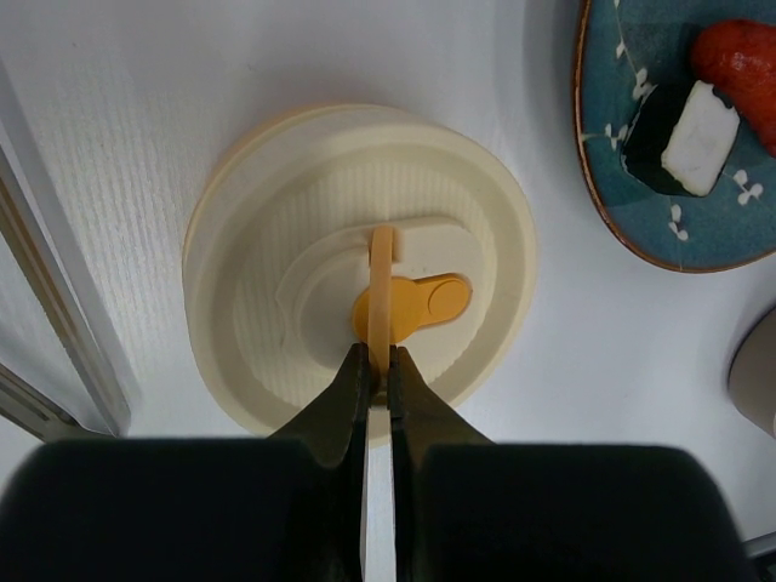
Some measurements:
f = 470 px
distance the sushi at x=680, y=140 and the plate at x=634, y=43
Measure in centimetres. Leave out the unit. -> 4.5
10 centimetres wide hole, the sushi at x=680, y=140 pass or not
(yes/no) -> Yes
